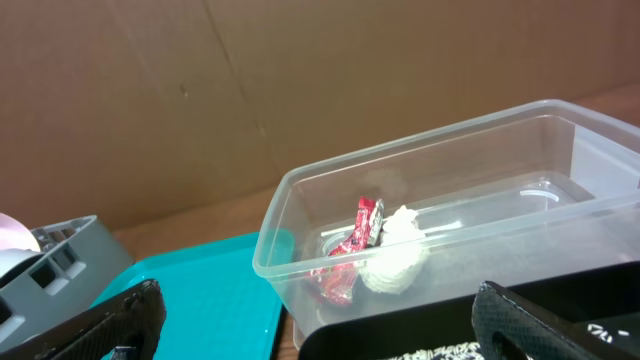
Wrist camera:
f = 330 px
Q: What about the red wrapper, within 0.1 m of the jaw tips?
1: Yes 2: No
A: 2
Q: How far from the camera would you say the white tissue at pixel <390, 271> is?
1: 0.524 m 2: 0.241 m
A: 2
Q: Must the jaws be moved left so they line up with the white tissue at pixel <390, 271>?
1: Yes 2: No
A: 2
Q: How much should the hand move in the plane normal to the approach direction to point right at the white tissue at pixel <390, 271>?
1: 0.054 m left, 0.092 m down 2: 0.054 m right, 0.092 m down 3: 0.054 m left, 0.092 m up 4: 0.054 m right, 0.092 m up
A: 2
